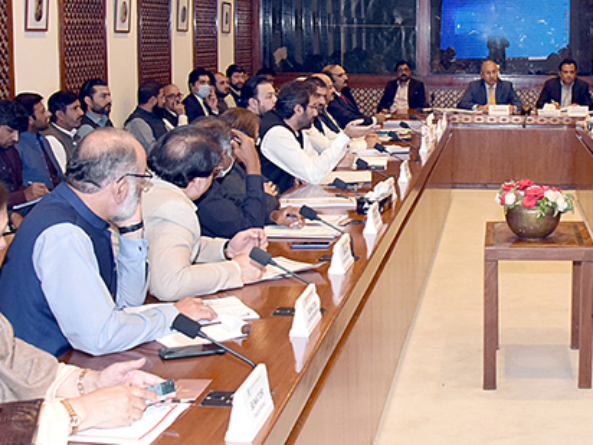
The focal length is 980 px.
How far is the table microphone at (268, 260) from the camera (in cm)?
234.4
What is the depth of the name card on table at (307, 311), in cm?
215.2
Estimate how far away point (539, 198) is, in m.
3.525
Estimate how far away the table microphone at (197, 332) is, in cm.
185.0
